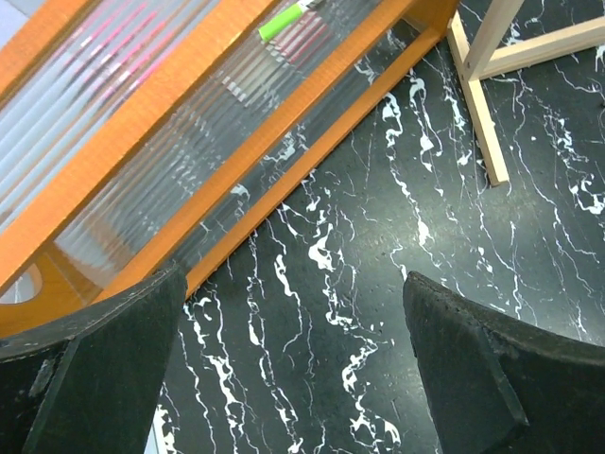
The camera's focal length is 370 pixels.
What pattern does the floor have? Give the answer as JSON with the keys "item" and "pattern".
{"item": "floor", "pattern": "white marble-like veins on a dark background"}

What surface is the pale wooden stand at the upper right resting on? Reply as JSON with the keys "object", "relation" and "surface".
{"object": "pale wooden stand", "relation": "on", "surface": "dark floor"}

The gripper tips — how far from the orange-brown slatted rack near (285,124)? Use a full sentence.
Distance from the claw tips to the orange-brown slatted rack near (285,124) is estimated at 20.2 cm.

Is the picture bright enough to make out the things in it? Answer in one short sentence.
Yes, the scene is lit well enough to make out the things in it.

